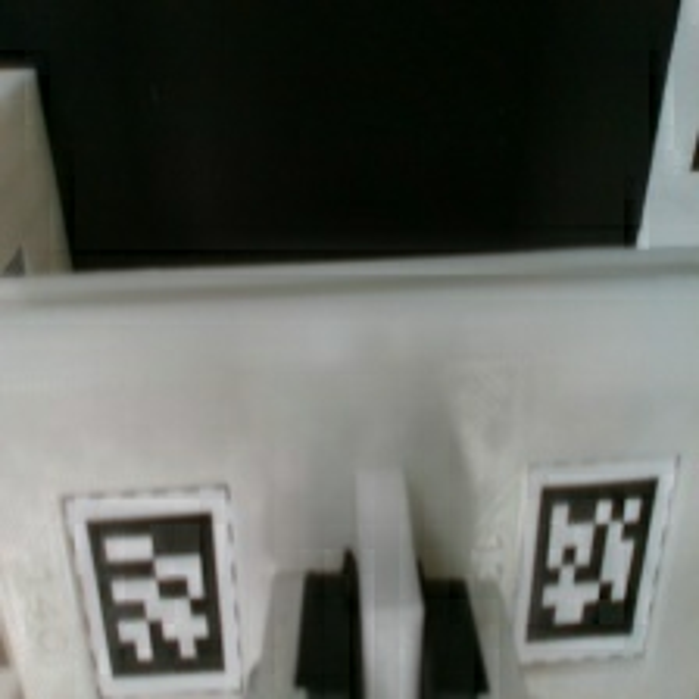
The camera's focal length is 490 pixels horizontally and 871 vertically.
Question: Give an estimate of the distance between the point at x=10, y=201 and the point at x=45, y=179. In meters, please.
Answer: ~0.013 m

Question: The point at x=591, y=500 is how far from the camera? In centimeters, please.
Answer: ~11.3 cm

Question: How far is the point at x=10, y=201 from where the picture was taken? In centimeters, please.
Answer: ~10.6 cm

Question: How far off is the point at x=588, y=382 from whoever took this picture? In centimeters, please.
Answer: ~10.5 cm

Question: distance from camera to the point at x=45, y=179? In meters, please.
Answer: ~0.118 m

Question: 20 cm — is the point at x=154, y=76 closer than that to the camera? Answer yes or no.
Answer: Yes

